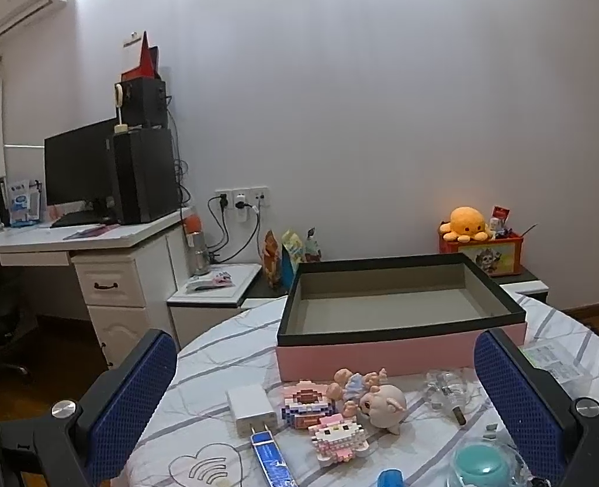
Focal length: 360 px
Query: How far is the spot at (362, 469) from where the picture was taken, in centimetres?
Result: roughly 24.8 centimetres
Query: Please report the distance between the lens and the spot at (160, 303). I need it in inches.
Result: roughly 51.2 inches
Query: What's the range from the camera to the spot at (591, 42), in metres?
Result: roughly 1.121 metres
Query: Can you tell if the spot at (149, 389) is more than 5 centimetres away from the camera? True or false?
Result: true
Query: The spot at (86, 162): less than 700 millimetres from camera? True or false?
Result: false
